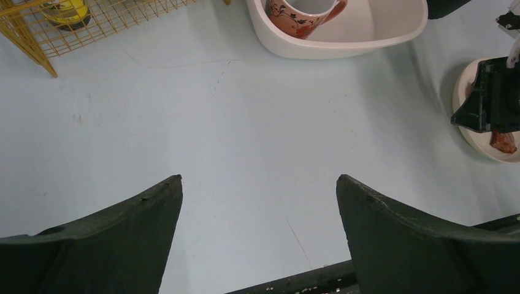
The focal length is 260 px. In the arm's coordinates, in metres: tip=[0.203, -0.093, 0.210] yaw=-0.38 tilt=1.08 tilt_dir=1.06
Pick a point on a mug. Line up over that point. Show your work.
Mug: pixel (297, 15)
Where the gripper would land: (222, 191)
Gap right in the image ≈ 0.069 m
Gap up in the image ≈ 0.199 m
Image right, in the arm's axes = (cos(yaw), sin(yaw)) = (cos(-0.38), sin(-0.38)) = (0.929, -0.371)
Image up, in the arm's axes = (-sin(yaw), cos(yaw)) = (0.371, 0.929)
Move = gap right * image right + gap up * image up = 0.069 * (0.929, -0.371) + 0.199 * (0.371, 0.929) = (0.138, 0.159) m
New position = tip + move = (0.203, -0.093) + (0.138, 0.159) = (0.341, 0.066) m
Distance to move = sqrt(0.138^2 + 0.159^2) = 0.211 m
Lined up to begin with (within 0.02 m)? 0.211 >= 0.02, so no
